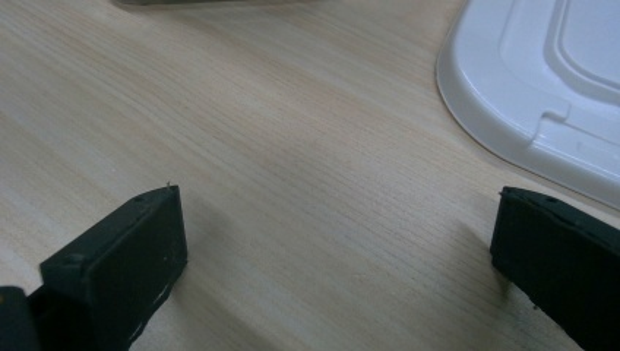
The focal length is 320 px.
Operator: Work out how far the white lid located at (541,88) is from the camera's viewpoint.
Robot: 116 mm
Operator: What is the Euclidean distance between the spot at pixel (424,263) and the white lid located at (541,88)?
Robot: 80 mm
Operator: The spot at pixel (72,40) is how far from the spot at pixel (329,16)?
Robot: 115 mm
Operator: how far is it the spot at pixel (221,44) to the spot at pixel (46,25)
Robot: 82 mm
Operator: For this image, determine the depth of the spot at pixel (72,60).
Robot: 133 mm
